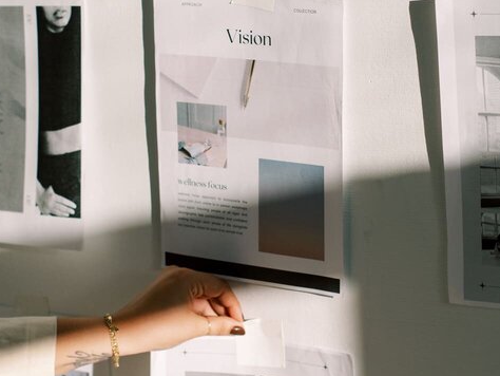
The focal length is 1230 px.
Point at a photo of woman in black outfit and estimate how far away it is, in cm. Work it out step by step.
Pixel: (60, 110)
Opposite edges: (60, 6), (60, 213)
Span in pixels = 213 - 6 = 207 px
Physical span ~ 22.1 cm
Depth = focal length * physical span / span in pixels = 1230 * 22.1 / 207 = 131.3 cm
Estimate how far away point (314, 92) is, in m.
1.186
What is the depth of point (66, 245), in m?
1.342
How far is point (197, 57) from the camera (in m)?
1.230
